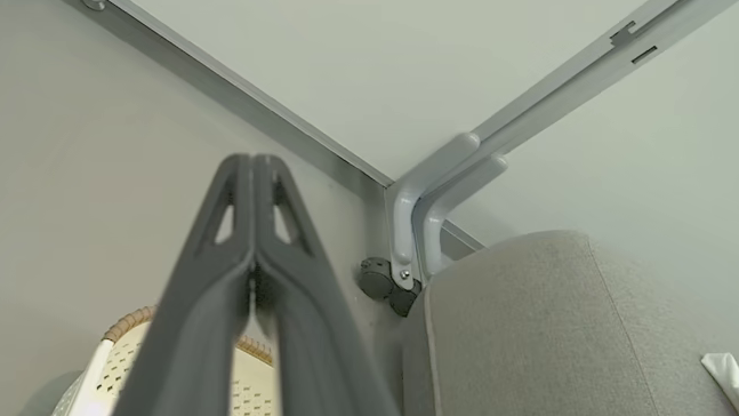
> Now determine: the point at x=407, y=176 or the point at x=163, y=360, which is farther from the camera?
The point at x=407, y=176
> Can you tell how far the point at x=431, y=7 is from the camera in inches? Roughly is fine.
31 inches
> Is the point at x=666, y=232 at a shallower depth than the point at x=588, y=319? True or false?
False
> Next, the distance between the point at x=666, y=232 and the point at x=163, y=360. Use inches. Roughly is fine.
46 inches
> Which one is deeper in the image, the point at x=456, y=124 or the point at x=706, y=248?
The point at x=706, y=248
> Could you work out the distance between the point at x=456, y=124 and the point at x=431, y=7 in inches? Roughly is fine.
8 inches
